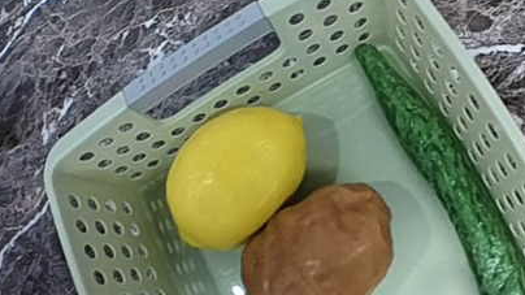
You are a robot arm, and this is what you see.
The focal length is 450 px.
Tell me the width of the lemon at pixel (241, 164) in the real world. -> 0.058 m
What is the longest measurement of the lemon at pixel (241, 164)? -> 0.083 m
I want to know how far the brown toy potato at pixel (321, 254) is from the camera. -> 0.195 m
